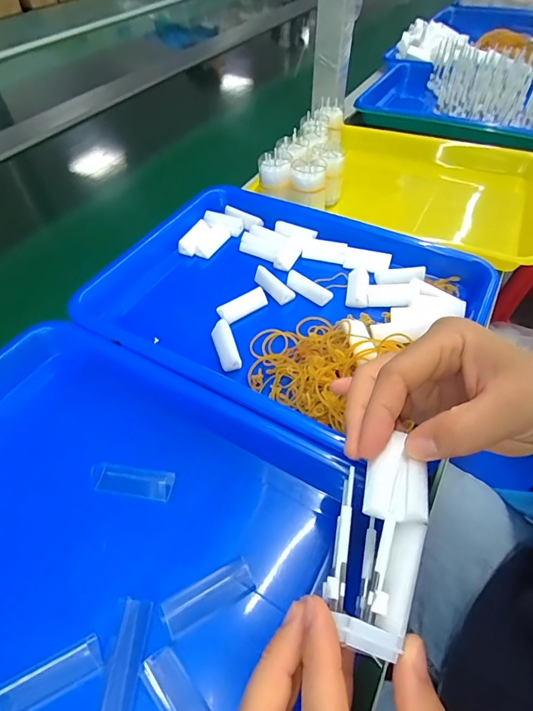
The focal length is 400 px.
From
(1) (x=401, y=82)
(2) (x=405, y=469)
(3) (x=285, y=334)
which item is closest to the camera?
(2) (x=405, y=469)

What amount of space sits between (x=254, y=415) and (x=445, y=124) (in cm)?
56.5

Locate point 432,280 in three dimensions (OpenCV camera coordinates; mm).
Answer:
(161, -73, 390)

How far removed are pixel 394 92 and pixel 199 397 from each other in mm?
775

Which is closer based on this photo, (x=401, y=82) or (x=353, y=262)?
(x=353, y=262)

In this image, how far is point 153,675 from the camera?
21.1cm

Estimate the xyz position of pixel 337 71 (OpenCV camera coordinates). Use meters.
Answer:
(0.101, -0.406, 0.576)

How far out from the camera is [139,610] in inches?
9.14

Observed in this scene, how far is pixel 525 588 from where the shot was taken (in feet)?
1.064

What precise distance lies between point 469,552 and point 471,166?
482 millimetres

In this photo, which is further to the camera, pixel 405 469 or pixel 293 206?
pixel 293 206

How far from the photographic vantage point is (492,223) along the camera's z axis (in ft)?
1.945

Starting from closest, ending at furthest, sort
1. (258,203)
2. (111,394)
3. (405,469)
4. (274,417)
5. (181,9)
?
(405,469) → (274,417) → (111,394) → (258,203) → (181,9)

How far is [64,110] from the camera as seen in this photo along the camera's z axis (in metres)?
0.785

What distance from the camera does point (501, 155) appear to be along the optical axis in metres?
0.532

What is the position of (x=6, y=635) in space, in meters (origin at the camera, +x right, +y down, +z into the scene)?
(-0.156, 0.168, 0.241)

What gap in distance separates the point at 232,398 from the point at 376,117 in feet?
1.849

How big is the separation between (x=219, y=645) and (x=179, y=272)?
328mm

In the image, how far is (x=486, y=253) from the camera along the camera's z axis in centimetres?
38.9

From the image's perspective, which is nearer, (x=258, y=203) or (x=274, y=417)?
(x=274, y=417)

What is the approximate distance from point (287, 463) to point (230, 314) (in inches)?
5.91

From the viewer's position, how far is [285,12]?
1578mm

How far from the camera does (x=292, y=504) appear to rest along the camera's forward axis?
274 millimetres
